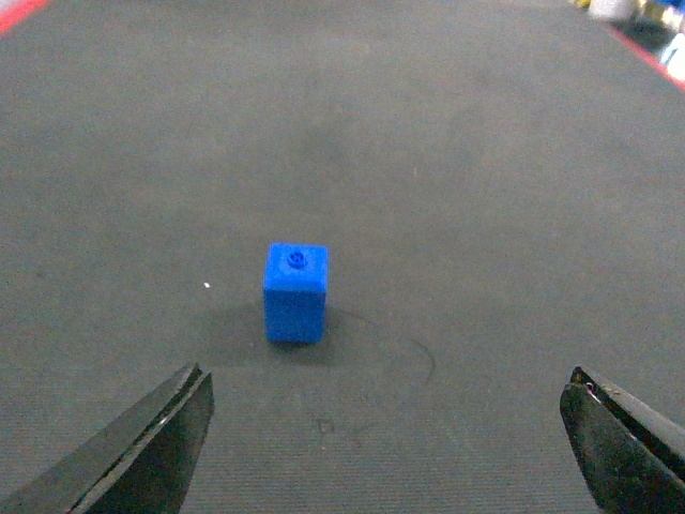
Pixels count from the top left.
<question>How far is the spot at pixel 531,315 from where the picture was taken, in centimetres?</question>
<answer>41.4 centimetres</answer>
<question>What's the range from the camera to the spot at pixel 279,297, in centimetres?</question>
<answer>31.6 centimetres</answer>
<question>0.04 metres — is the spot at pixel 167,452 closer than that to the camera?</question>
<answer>no</answer>
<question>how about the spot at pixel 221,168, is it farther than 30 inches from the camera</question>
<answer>no</answer>
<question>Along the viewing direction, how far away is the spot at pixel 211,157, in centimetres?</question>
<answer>54.0 centimetres</answer>
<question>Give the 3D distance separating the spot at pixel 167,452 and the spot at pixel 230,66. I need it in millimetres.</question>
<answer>776 millimetres</answer>
